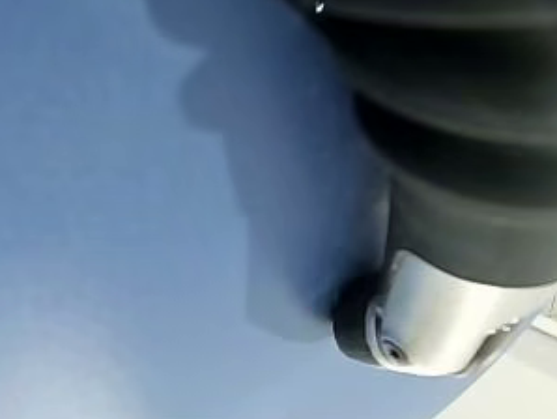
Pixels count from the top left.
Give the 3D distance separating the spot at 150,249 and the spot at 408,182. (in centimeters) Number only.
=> 3.7
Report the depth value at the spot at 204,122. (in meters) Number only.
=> 0.078
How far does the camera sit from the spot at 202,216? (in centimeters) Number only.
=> 8.7
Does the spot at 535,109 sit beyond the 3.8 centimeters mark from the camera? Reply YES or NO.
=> YES
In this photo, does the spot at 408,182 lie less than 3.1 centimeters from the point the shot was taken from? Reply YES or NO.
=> NO
